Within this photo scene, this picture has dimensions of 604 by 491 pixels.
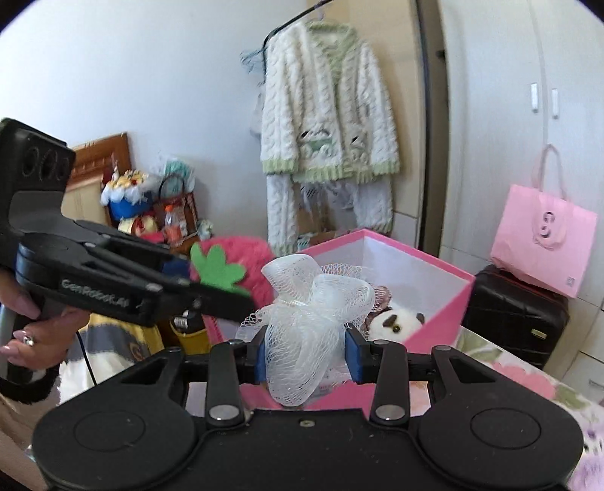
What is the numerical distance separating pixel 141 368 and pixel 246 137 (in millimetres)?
1527

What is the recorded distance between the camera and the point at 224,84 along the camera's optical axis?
1.19 meters

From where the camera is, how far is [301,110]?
0.86m

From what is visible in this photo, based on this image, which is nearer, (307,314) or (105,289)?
(105,289)

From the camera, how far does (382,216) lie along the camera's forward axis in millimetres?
1241

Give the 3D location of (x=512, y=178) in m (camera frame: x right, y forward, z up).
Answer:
(0.667, 0.693, 0.285)

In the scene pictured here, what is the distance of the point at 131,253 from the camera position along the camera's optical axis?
17.8 centimetres

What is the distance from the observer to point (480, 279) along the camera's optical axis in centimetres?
74.4

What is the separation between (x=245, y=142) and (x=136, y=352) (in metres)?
1.17

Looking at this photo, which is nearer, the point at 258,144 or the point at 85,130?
the point at 85,130

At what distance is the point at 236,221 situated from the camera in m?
1.55

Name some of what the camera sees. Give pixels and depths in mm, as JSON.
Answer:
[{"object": "floral cloth", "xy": [529, 378], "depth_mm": 273}, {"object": "strawberry plush", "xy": [242, 253], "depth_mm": 183}, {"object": "pink paper bag", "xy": [544, 242], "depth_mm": 585}, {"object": "black suitcase", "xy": [513, 314], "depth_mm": 634}, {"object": "panda plush", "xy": [396, 321], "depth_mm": 302}, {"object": "pink box", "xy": [446, 287], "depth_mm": 348}]

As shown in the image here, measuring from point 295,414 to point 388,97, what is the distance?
1176 millimetres

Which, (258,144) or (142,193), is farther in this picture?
(258,144)

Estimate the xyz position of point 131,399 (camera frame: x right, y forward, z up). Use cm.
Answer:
(-4.3, 5.4, -3.3)

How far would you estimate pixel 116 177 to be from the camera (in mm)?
1002

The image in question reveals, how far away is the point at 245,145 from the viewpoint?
4.607ft

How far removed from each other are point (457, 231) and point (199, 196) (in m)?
1.24
